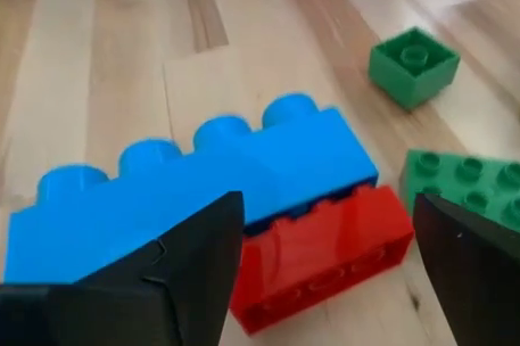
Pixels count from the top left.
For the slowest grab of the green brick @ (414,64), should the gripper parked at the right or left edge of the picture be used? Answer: Left.
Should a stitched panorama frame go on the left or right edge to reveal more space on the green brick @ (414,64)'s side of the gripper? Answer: Right.
